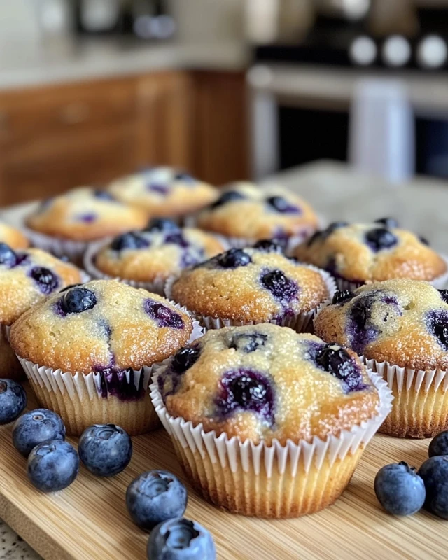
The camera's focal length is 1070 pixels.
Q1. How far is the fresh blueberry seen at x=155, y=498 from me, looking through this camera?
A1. 32.1 cm

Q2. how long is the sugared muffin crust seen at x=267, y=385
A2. 6.9 cm

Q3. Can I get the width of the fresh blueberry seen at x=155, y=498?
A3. 1.9 cm

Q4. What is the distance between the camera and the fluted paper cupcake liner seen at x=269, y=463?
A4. 32.8 cm

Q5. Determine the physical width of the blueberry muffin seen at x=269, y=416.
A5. 6.9 cm

